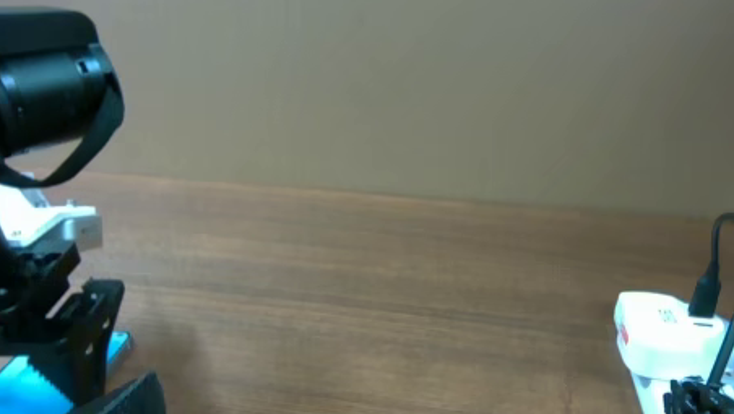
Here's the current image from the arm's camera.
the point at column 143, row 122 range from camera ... 26.8 inches
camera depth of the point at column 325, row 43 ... 23.3 inches
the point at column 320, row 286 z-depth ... 18.4 inches
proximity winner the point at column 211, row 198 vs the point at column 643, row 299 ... The point at column 643, row 299
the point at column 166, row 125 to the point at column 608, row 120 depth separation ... 4.4 inches
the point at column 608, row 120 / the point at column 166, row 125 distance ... 20.7 inches
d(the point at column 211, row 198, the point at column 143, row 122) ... 5.4 inches
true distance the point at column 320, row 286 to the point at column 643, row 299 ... 10.4 inches
